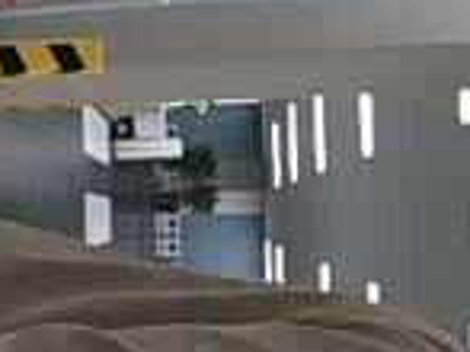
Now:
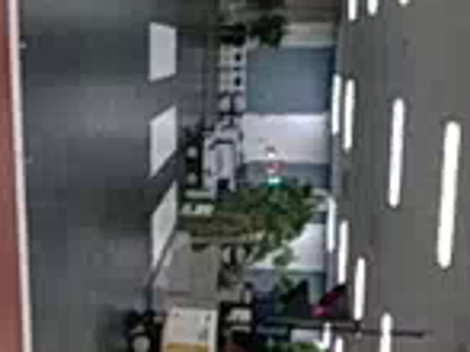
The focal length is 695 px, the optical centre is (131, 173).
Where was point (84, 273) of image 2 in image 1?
out of view
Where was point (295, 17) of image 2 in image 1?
[225, 186]
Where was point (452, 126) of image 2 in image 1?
[372, 285]
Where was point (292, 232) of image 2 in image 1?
out of view
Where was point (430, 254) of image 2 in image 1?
out of view
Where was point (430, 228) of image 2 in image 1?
out of view
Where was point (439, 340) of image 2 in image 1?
out of view
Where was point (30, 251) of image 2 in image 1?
out of view
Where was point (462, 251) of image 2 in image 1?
out of view
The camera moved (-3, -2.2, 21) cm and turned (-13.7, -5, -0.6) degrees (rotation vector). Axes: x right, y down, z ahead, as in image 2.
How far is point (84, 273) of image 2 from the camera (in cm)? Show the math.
Match in image 1: out of view, so can't triangulate
Depth by eye ≈ 426.5 cm
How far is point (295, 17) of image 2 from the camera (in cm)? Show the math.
Match in image 1: (225, 186)
Lens distortion: small
Corrected for the turn = (225, 186) rotated by (13.7, 5, 0.6) degrees = (292, 17)
Parallax in x = 292 - 295 = -3 px, too small to triangulate
Depth by eye ≈ 1163.5 cm
